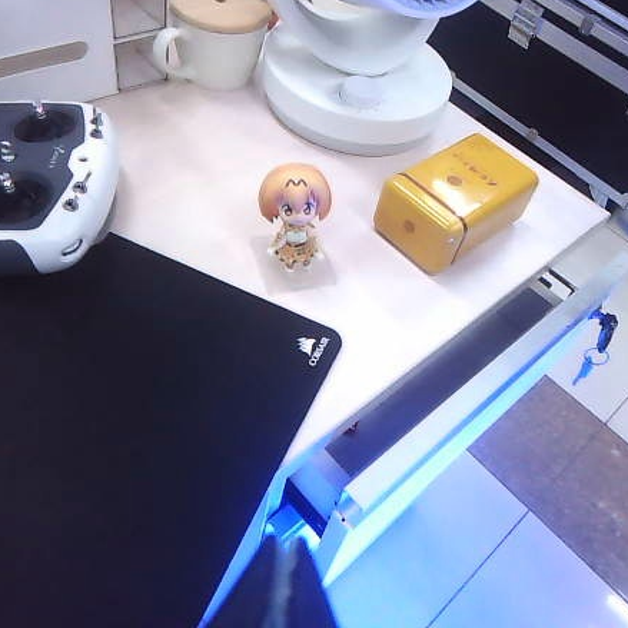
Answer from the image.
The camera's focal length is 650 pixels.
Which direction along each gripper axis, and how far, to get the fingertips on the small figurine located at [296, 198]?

33 millimeters to the left, 96 millimeters down and 387 millimeters forward

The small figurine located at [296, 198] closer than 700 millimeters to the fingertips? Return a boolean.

True

